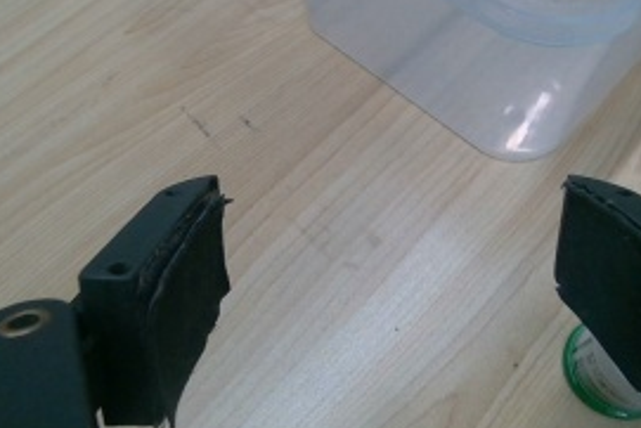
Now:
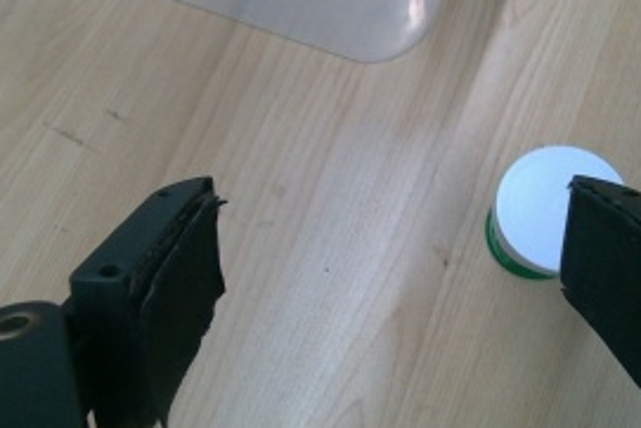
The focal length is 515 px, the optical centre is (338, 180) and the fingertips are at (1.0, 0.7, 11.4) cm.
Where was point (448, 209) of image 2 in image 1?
[532, 314]
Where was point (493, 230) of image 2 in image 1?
[572, 350]
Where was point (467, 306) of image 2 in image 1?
[526, 415]
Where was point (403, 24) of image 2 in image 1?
[535, 135]
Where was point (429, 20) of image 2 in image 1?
[560, 140]
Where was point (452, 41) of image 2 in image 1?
[577, 166]
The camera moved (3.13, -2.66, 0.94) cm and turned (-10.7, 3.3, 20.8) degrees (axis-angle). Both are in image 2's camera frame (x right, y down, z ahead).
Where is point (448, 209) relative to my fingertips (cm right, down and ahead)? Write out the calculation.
In image 1: (532, 314)
Lens distortion: small
Corrected for the turn = (532, 314) rotated by (10.7, -3.3, -20.8) degrees = (513, 147)
Disparity in x = 513 - 448 = 65 px
Pixels from centre = 513 - 338 = 175 px
Depth = (focal length * move right - pixels from centre * move ahead) / disparity = (515 * 3.13 - 175 * 0.94) / 65 = (1611.95 - 164.5) / 65 = 1447.45 / 65 = 22.3 cm
Right of the camera = (x - centre x) * depth / focal length = (448 - 338) * 22.3 / 515 = 4.8 cm
Down from the camera = (y - centre y) * depth / focal length = (209 - 180) * 22.3 / 515 = 1.3 cm
From the fingertips = (right, down, depth) - fingertips = (4.8, 1.3, 22.3) - (1.0, 0.7, 11.4) = (3.8, 0.6, 10.9) cm
Between the fingers? no
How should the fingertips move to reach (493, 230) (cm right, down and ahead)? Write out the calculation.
In image 1: (572, 350)
Lens distortion: small
Corrected for the turn = (572, 350) rotated by (10.7, -3.3, -20.8) degrees = (557, 165)
Disparity in y = 165 - 230 = -65 px
Pixels from centre = 165 - 180 = -15 px
Depth = (focal length * move down - pixels from centre * move ahead) / disparity = (515 * (-2.66) - (-15) * 0.94) / (-65) = (-1369.9 - (-14.1)) / (-65) = -1355.8 / (-65) = 20.9 cm
Right of the camera = (x - centre x) * depth / focal length = (493 - 338) * 20.9 / 515 = 6.3 cm
Down from the camera = (y - centre y) * depth / focal length = (230 - 180) * 20.9 / 515 = 2.0 cm
From the fingertips = (right, down, depth) - fingertips = (6.3, 2.0, 20.9) - (1.0, 0.7, 11.4) = (5.3, 1.3, 9.5) cm
Between the fingers? no
